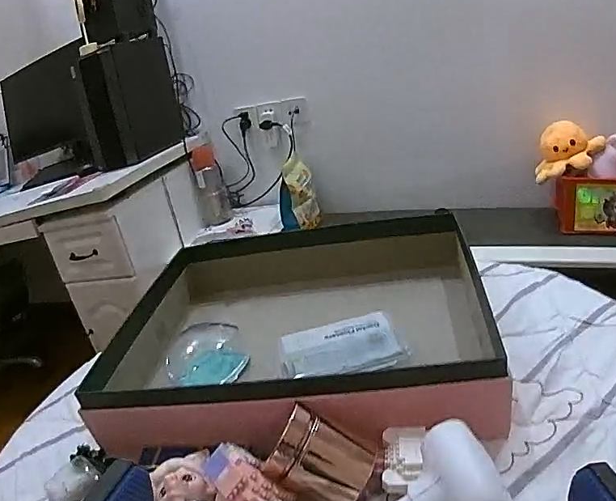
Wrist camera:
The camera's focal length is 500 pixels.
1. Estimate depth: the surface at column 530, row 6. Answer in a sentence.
The camera sees the surface at column 530, row 6 at a depth of 46 inches.
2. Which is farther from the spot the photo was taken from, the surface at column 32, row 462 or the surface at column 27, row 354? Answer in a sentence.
As for the surface at column 32, row 462 and the surface at column 27, row 354, the farther away is the surface at column 27, row 354.
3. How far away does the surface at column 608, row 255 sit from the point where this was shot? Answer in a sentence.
In this image, the depth of the surface at column 608, row 255 is roughly 41 inches.
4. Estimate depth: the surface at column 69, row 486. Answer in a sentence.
Relative to the camera, the surface at column 69, row 486 sits at a depth of 11 inches.
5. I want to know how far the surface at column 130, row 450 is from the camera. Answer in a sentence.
From where the picture was taken, the surface at column 130, row 450 is about 12 inches away.
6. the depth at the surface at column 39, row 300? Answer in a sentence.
From where the picture was taken, the surface at column 39, row 300 is about 91 inches away.
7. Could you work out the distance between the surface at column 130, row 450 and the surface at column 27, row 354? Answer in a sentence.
The direct distance between the surface at column 130, row 450 and the surface at column 27, row 354 works out to 82 inches.
